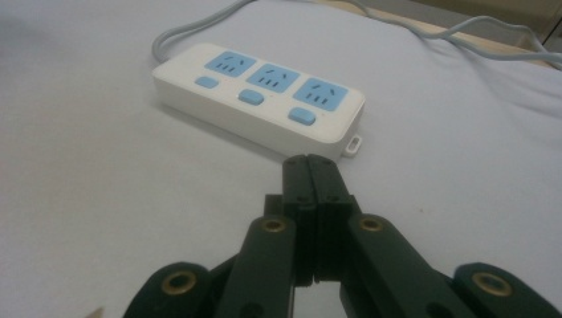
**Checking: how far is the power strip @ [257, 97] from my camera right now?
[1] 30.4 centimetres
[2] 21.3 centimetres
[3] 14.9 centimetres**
[2] 21.3 centimetres

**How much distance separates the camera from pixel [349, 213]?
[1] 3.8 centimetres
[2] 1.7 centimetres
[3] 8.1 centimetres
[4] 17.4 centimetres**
[3] 8.1 centimetres

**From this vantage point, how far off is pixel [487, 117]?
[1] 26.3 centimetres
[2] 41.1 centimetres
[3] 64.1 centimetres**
[1] 26.3 centimetres

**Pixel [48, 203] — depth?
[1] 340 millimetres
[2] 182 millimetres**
[2] 182 millimetres

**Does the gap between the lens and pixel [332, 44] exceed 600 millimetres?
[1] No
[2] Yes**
[1] No

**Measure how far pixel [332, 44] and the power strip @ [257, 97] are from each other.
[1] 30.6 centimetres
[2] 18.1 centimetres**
[2] 18.1 centimetres

